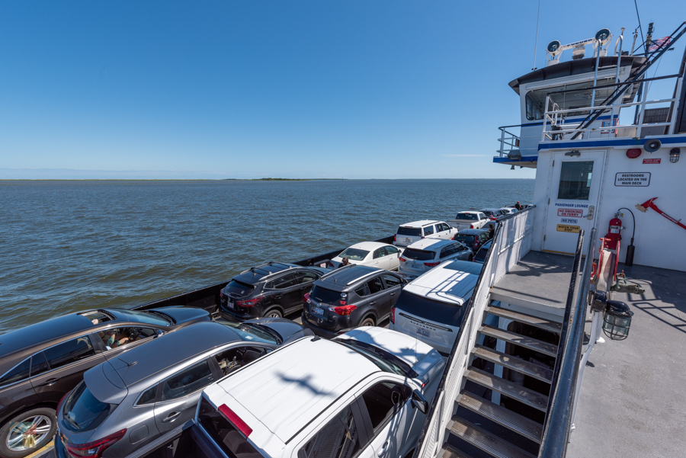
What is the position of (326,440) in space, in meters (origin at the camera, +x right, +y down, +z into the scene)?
(-0.15, 1.98, 2.81)

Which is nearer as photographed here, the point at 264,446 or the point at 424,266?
the point at 264,446

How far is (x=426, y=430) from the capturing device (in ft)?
8.98

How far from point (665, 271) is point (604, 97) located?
10062 millimetres

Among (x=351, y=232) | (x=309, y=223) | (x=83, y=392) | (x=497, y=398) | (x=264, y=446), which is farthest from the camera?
(x=309, y=223)

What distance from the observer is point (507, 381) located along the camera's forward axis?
3861 mm

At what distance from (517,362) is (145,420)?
4619 millimetres

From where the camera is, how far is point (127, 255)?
20.2 metres

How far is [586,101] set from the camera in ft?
40.8

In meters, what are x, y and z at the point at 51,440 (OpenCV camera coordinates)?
(-4.45, 3.22, 4.59)

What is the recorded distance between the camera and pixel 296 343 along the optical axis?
3930mm

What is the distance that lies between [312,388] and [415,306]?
317cm

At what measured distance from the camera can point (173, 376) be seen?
380cm

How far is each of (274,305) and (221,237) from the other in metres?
20.1

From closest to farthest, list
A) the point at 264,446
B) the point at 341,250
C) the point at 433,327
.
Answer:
the point at 264,446
the point at 433,327
the point at 341,250

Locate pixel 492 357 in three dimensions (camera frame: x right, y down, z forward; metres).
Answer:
(2.04, 1.74, 4.10)

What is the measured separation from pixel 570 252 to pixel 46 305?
19.0 meters

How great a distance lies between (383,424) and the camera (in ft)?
11.0

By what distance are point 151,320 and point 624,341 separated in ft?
25.1

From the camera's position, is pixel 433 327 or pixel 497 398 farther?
pixel 433 327

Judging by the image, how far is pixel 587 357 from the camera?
11.4 feet

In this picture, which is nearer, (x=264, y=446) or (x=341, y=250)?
(x=264, y=446)

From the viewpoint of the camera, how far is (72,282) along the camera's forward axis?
602 inches
